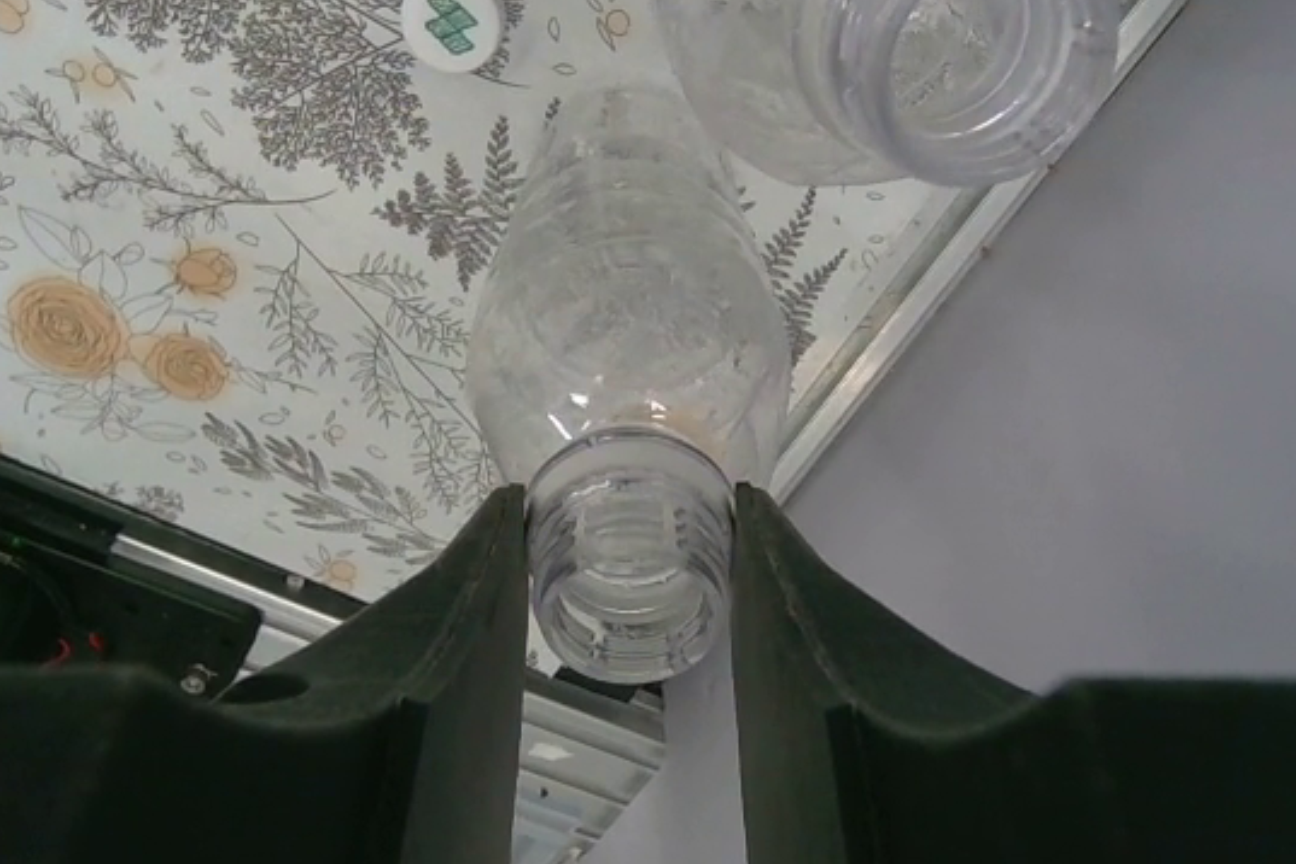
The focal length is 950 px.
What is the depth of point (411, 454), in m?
0.361
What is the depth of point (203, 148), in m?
0.299
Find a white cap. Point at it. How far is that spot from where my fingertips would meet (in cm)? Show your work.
Where the fingertips would meet: at (636, 504), depth: about 14.9 cm
White cap: at (454, 10), depth: about 27.1 cm
Forward = object depth - fingertip depth = 27.1 - 14.9 = 12.2 cm
Right of the fingertips: about -5.3 cm
Down from the fingertips: about -12.6 cm
Total distance = sqrt(forward^2 + right^2 + down^2) = sqrt(12.2^2 + (-5.3)^2 + (-12.6)^2) = 18.3 cm
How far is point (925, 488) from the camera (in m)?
0.346
